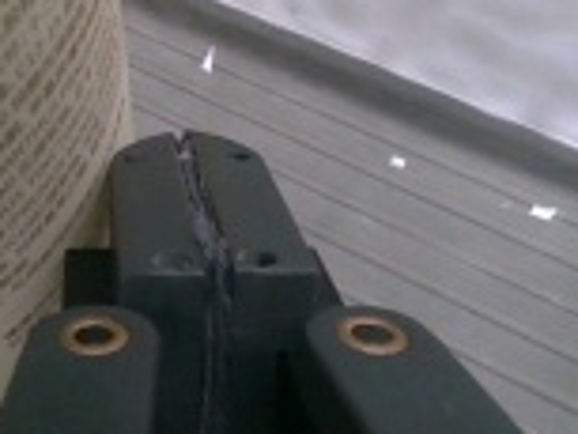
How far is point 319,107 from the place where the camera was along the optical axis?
0.206 meters

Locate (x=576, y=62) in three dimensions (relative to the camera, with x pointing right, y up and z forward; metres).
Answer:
(0.059, 0.033, 0.188)

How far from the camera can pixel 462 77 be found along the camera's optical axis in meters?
0.205

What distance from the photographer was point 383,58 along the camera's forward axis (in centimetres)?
21.1

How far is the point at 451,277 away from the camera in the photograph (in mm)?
191

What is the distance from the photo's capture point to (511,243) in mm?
196

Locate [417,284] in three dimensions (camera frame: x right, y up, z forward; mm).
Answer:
(26, -14, 189)

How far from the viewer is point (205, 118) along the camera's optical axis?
0.661ft

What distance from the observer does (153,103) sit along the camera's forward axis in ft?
0.661

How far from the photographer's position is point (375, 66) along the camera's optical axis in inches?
8.38

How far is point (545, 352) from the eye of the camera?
186mm
